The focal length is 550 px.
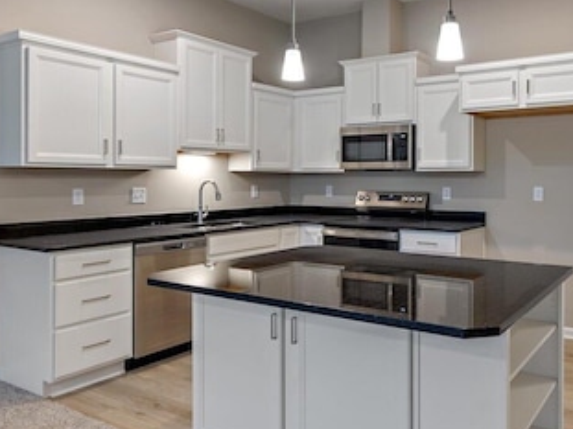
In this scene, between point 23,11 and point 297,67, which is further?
point 23,11

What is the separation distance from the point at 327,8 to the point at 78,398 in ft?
13.1

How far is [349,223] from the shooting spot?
15.4 ft

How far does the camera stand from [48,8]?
396 centimetres

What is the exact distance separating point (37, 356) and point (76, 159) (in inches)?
48.5

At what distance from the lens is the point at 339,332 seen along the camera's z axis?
2046 millimetres

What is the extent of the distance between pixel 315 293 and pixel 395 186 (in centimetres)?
331

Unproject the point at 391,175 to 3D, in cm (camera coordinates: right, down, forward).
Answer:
(102, -38, 517)

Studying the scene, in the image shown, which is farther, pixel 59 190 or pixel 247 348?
pixel 59 190

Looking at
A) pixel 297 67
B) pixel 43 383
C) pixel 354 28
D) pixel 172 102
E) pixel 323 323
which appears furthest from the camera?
pixel 354 28

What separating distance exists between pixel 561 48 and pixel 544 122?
2.02 ft

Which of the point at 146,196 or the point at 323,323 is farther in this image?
the point at 146,196

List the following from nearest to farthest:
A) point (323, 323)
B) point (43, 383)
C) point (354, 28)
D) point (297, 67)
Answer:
point (323, 323)
point (297, 67)
point (43, 383)
point (354, 28)

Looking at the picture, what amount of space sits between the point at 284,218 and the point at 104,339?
2.05 meters

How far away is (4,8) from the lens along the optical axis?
12.3 feet

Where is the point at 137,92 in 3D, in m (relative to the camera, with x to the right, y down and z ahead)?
(-1.05, -0.89, 4.16)

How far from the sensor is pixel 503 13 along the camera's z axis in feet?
14.5

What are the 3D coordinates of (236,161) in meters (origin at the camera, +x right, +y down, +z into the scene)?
(-0.43, -0.51, 5.26)

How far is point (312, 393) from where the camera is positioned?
215 centimetres

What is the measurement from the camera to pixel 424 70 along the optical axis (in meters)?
4.70

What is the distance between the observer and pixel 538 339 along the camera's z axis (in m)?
2.17

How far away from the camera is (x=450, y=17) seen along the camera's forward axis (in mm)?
2205

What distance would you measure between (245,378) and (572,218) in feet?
9.90
